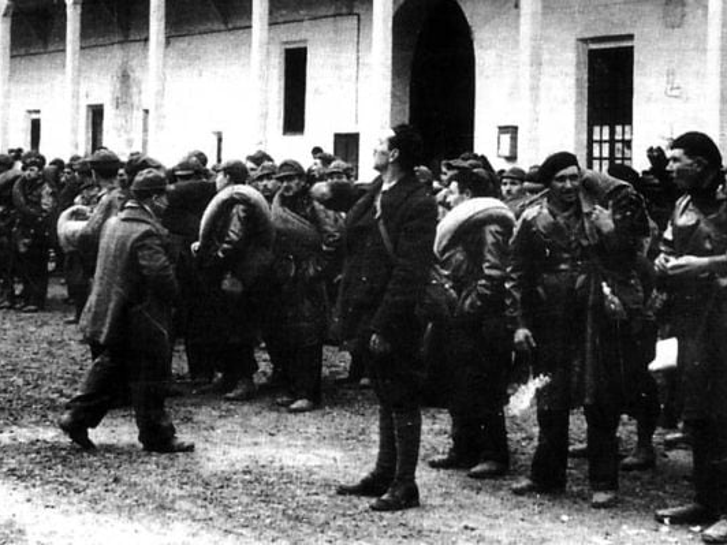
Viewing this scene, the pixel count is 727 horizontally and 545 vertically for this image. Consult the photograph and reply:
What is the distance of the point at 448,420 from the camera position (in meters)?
9.02

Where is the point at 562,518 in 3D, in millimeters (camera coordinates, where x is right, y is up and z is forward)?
(1009, -1248, 6269)

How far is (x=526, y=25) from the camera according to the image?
16957mm

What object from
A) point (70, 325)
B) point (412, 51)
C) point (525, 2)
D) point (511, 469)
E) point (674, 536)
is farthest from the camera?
point (412, 51)

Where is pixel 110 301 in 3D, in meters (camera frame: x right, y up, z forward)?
(-1.54, -0.17, 7.45)

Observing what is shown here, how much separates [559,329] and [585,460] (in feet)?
5.04

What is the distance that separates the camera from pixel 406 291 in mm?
6162

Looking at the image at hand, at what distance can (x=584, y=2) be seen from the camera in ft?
62.3

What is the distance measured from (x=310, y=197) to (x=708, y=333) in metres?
4.50

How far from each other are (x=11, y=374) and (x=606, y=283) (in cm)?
576

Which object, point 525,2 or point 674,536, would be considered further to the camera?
point 525,2

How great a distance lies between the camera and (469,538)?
5813mm

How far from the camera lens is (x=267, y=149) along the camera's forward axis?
2169 centimetres

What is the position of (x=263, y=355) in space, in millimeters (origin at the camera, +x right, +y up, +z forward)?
(-992, -823, 12138)

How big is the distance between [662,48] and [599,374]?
12510 mm

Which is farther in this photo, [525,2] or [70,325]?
[525,2]

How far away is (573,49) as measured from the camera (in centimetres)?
1909

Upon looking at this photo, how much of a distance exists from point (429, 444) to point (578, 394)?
5.94ft

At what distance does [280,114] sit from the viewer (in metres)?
24.8

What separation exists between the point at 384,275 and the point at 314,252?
3.39 m

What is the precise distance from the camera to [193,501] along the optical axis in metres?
6.37

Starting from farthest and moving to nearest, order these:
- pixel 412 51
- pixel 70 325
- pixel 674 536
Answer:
pixel 412 51 → pixel 70 325 → pixel 674 536

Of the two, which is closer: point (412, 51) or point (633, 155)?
point (633, 155)
